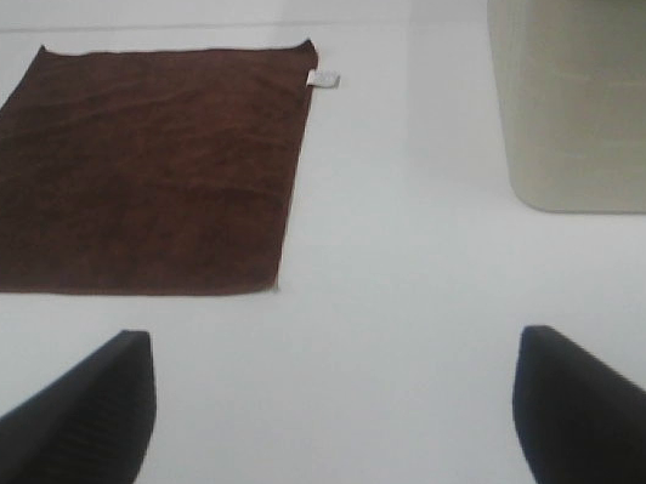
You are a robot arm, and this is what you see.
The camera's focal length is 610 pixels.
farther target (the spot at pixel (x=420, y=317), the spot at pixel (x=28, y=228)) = The spot at pixel (x=28, y=228).
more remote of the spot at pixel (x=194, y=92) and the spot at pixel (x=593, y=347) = The spot at pixel (x=194, y=92).
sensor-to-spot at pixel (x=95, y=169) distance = 54.1 cm.
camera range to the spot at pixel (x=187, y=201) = 50.9 cm.
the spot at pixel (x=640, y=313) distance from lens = 41.4 cm.
